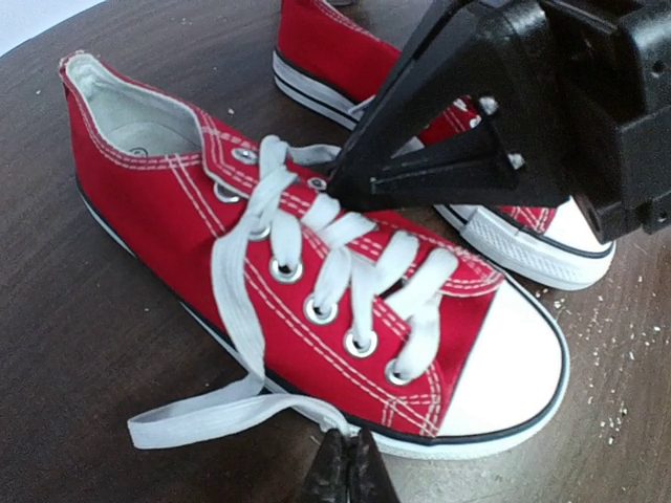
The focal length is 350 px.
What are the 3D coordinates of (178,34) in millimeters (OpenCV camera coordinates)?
(-141, -195, 235)

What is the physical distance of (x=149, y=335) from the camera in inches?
5.37

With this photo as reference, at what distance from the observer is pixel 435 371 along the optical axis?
108 millimetres

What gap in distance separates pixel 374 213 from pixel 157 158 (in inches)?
3.18

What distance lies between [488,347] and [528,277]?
76 mm

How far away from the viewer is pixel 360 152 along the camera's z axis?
0.343ft

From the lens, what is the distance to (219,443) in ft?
0.40

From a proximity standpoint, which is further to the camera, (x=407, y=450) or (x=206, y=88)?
(x=206, y=88)

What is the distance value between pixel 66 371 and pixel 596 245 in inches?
10.29

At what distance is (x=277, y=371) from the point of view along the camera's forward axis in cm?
11.1

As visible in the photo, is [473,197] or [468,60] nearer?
[468,60]

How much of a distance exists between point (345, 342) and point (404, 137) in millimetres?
63

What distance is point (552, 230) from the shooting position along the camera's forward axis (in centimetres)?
15.0

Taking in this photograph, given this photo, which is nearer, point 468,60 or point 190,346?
point 468,60

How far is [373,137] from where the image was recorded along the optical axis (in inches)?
3.86

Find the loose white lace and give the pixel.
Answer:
(199,418)

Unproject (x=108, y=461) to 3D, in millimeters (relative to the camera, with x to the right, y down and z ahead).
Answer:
(-99, 83, 109)

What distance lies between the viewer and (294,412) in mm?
135
